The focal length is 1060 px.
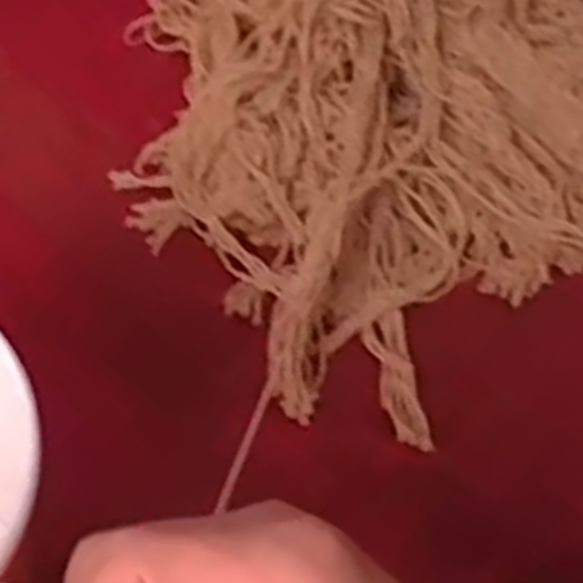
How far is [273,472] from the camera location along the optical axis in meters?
0.476

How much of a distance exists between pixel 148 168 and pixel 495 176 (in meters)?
0.181

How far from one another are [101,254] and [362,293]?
13.3 centimetres

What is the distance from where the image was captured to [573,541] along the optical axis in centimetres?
46.5

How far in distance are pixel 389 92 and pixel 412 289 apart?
0.122 m

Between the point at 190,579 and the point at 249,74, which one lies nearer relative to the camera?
the point at 190,579

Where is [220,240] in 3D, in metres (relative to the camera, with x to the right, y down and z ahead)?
(-0.036, -0.026, 0.542)

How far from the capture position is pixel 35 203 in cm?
54.9

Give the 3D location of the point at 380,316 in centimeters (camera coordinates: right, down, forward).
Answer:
(4.3, 1.3, 52.0)

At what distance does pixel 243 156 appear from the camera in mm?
547

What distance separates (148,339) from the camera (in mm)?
512

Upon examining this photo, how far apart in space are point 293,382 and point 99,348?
97 millimetres

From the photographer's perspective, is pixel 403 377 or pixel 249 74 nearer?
pixel 403 377

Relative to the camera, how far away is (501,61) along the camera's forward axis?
0.591 meters

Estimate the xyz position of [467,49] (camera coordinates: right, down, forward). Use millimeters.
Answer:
(93, -128, 590)

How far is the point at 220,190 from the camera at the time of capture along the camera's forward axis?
1.790 ft

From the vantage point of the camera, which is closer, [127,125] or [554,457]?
[554,457]

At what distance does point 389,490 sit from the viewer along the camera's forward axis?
0.474 meters

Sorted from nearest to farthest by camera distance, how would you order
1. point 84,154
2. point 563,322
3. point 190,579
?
point 190,579 → point 563,322 → point 84,154

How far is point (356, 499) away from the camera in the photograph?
1.552ft

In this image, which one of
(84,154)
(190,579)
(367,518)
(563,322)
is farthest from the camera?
(84,154)

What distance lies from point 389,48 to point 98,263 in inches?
7.52

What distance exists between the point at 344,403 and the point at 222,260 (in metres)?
0.102
